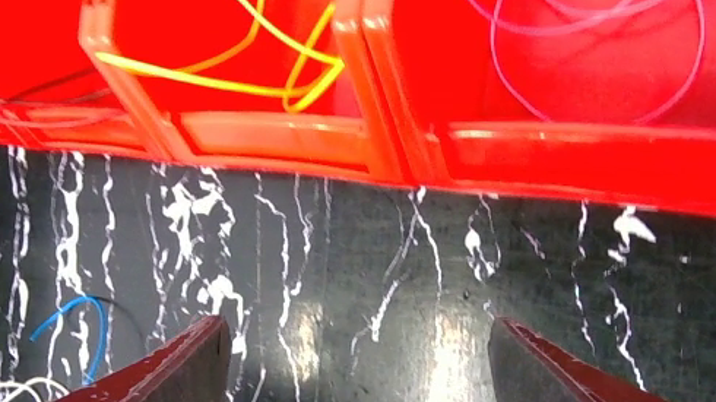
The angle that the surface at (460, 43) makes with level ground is 90 deg.
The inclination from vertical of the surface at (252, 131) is 50 deg.
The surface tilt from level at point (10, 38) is 89 deg.
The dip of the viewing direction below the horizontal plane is 58 deg.
